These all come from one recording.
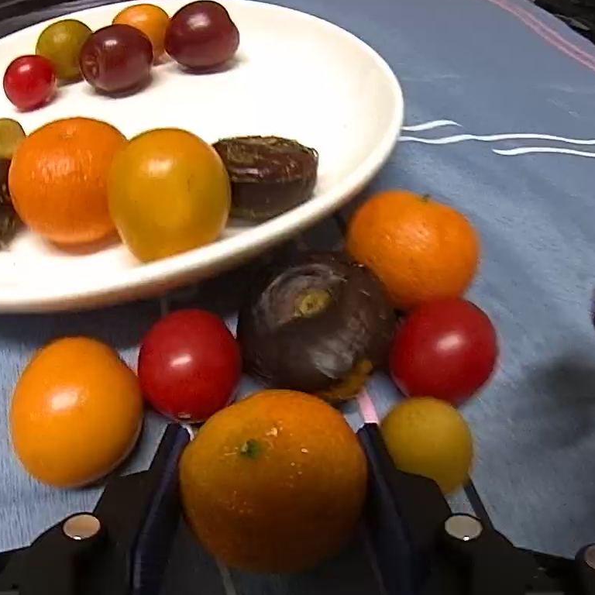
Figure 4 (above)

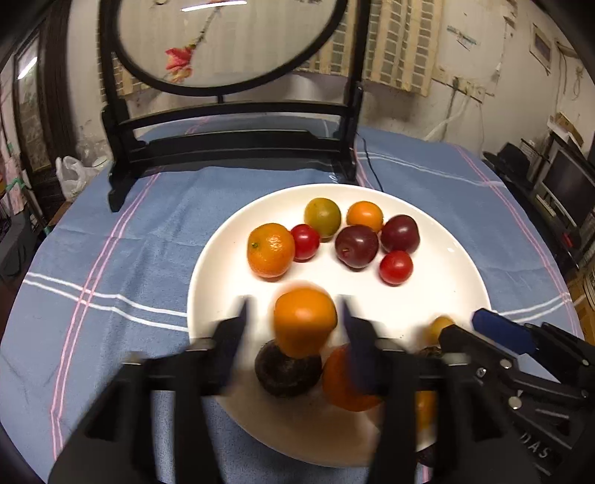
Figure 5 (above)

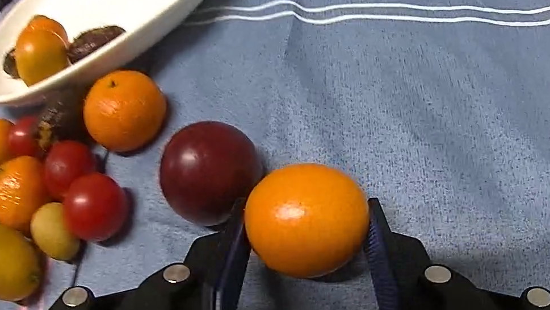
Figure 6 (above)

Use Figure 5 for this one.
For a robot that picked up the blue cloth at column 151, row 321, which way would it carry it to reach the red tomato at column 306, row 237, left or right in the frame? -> right
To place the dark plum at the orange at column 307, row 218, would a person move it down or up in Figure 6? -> down
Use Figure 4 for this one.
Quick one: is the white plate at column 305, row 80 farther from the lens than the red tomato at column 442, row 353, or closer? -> farther
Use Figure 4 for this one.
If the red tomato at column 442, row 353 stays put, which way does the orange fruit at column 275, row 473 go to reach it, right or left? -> right
